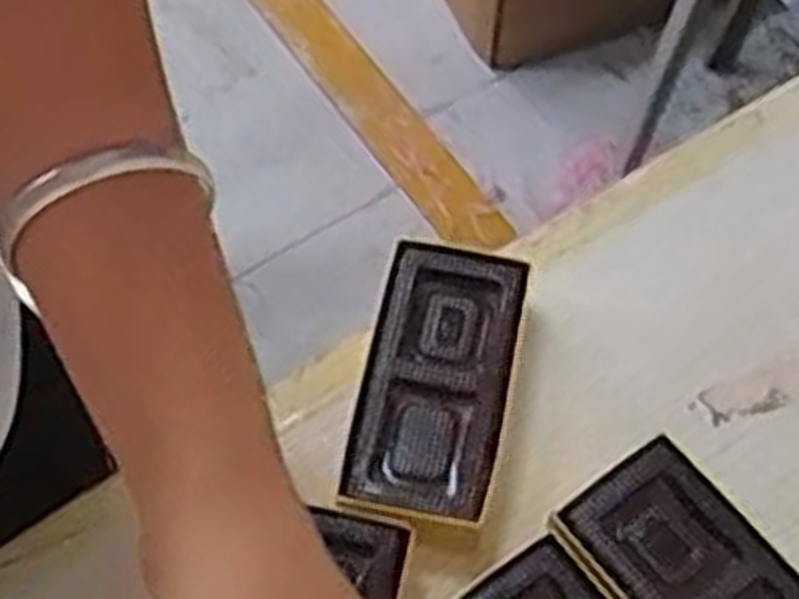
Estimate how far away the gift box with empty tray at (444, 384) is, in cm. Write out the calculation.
Endpoints: (466, 249), (407, 522)
Physical size ≈ 10.8 cm
Apparent size = √((466 - 407)² + (522 - 249)²) = 279 px
Focal length ≈ 1190 px
Distance = focal length · physical size / apparent size = 1190 · 10.8 / 279 = 46.1 cm
